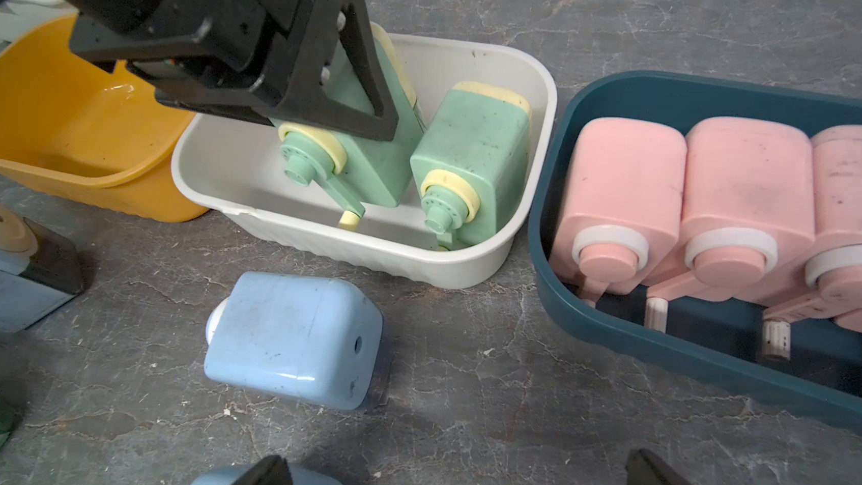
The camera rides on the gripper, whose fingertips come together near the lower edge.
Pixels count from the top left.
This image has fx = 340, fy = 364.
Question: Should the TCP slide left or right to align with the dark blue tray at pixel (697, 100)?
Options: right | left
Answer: right

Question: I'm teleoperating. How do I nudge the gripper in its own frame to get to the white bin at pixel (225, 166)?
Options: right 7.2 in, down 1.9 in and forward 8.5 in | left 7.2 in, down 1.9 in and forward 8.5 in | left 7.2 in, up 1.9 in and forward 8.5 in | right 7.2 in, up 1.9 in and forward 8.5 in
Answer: left 7.2 in, up 1.9 in and forward 8.5 in

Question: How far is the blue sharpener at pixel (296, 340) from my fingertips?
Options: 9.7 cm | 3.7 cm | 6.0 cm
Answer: 9.7 cm

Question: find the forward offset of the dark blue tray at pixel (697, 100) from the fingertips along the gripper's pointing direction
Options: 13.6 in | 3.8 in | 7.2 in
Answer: 7.2 in

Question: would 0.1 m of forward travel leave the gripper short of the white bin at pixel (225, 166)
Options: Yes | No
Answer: Yes

